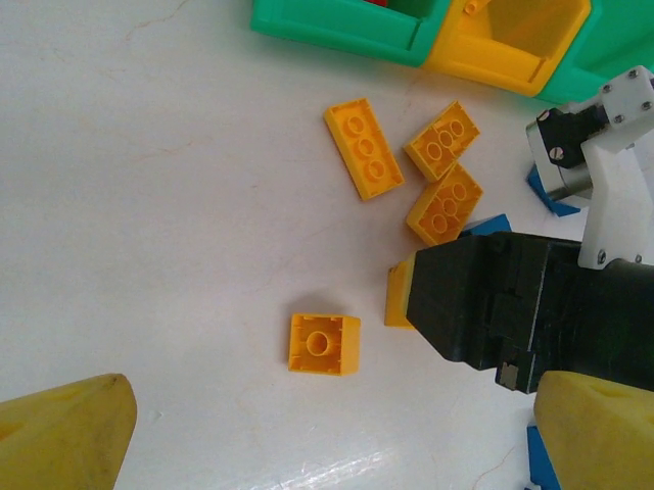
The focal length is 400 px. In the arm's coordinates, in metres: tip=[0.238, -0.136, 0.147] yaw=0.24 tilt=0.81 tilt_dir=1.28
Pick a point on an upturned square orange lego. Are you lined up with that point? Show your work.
Upturned square orange lego: pixel (323, 343)
Going straight down, the gripper lands at: (214, 362)
Error right in the picture ≈ 0.054 m
Error up in the picture ≈ 0.009 m
Picture right, in the arm's axes = (cos(yaw), sin(yaw)) = (cos(0.24), sin(0.24)) = (0.971, 0.238)
Picture up, in the arm's axes = (-sin(yaw), cos(yaw)) = (-0.238, 0.971)
Move = error right * picture right + error up * picture up = 0.054 * (0.971, 0.238) + 0.009 * (-0.238, 0.971) = (0.050, 0.022) m
Target = tip + move = (0.238, -0.136) + (0.050, 0.022) = (0.288, -0.114) m
Distance to move = sqrt(0.050^2 + 0.022^2) = 0.055 m
Lined up (within 0.02 m)? 0.055 >= 0.02, so no
